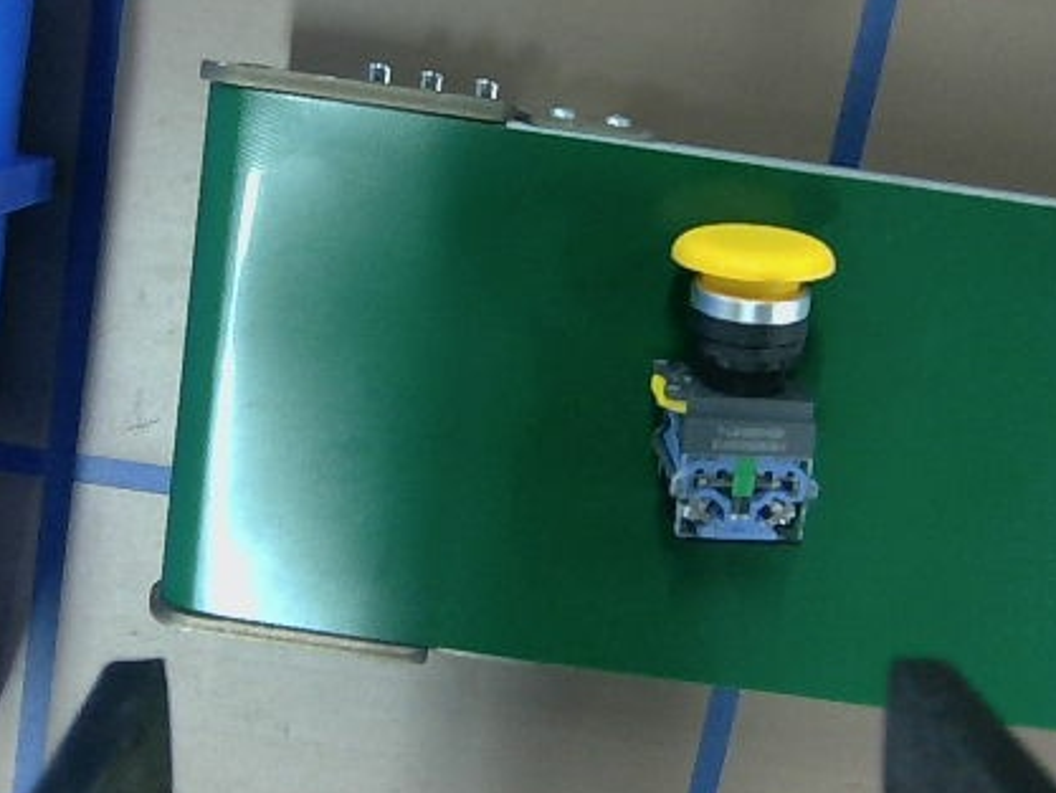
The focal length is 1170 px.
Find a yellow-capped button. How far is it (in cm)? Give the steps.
Pixel: (740, 257)
Edges: (671, 251), (832, 271)
Size in the image = sqrt((832 - 671)^2 + (271 - 251)^2) = 162 px
Real size: about 4.1 cm
Depth = focal length * real size / size in the image = 1170 * 4.1 / 162 = 29.6 cm
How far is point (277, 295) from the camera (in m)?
0.326
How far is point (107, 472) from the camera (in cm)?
41.3
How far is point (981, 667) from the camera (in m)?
0.339
